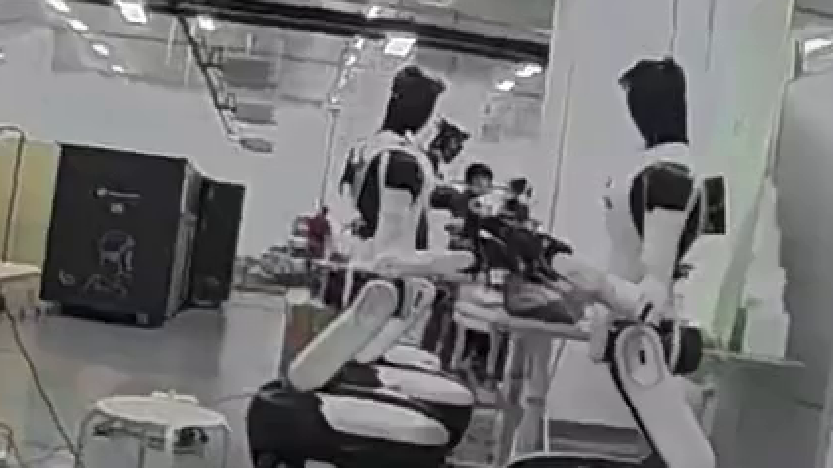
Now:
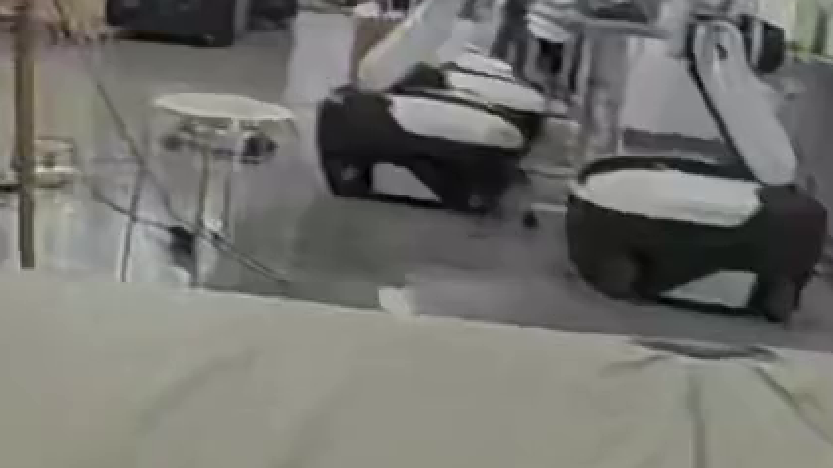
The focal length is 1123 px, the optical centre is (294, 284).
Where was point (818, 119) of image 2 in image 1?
[736, 413]
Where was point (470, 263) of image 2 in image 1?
out of view
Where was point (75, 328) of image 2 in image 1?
out of view
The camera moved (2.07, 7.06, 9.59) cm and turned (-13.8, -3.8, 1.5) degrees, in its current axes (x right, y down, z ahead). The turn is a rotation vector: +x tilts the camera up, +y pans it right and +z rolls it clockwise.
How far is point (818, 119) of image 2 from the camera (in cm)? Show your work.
In image 1: (736, 413)
Lens distortion: too large to triangulate
Depth by eye ≈ 355.8 cm
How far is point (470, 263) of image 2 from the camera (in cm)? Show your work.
In image 1: out of view, so can't triangulate
Depth by eye ≈ 321.1 cm
